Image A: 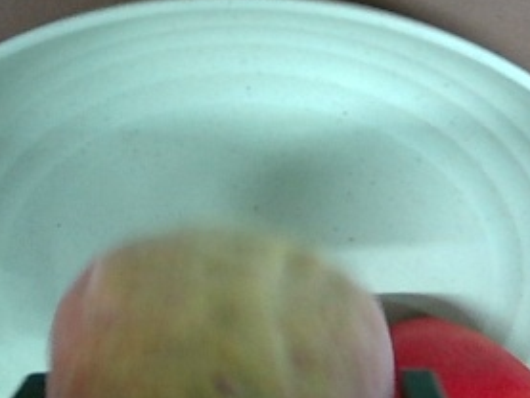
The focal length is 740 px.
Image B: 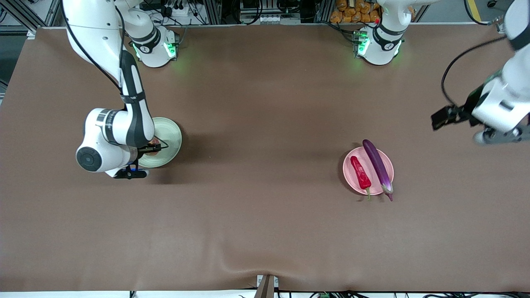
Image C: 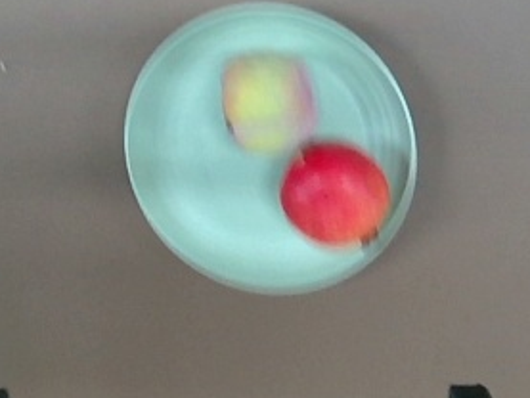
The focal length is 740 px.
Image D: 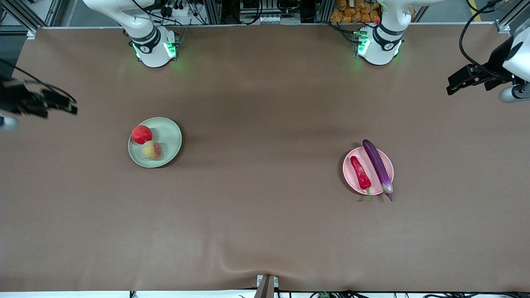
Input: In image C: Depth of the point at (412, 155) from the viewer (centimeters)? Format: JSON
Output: {"answer_cm": 54.3}
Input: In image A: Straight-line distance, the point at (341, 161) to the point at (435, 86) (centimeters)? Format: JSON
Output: {"answer_cm": 3.2}
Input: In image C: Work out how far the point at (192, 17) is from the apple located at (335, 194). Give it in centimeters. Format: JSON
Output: {"answer_cm": 17.8}
